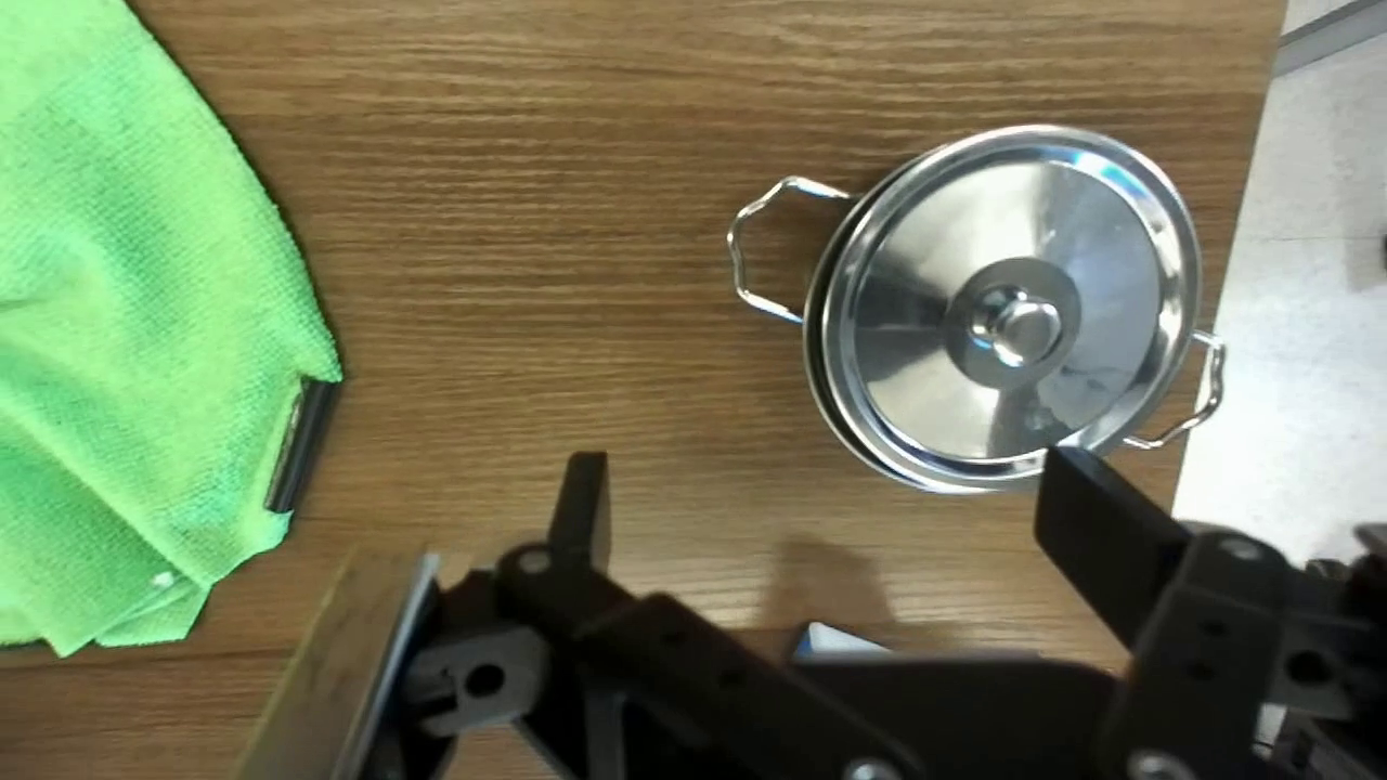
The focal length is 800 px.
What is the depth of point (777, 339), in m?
0.248
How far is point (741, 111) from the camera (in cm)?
22.3
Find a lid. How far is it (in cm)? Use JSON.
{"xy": [920, 254], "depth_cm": 21.3}
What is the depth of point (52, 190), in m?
0.220
